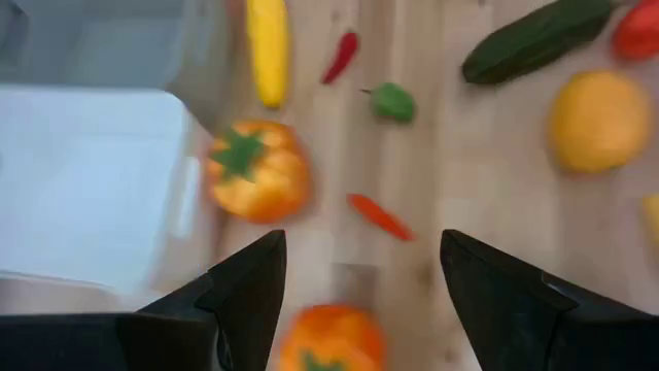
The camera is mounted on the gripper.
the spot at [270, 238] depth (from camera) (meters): 0.10
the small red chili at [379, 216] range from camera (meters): 0.26
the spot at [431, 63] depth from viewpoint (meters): 0.30
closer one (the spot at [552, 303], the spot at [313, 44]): spot at [552, 303]
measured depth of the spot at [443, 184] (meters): 0.27
